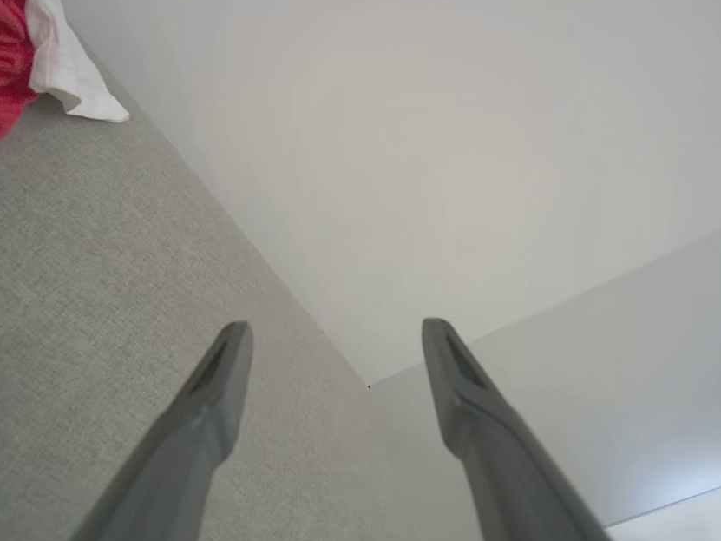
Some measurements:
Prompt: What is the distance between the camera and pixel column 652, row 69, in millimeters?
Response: 525 mm.

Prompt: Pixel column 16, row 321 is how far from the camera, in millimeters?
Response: 165 mm.

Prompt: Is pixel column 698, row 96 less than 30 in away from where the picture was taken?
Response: Yep.

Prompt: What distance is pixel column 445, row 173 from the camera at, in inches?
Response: 23.3 in.

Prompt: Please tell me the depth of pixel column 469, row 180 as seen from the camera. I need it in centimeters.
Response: 59.9 cm.

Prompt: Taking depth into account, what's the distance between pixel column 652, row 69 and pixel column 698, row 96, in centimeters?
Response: 8.5 cm.

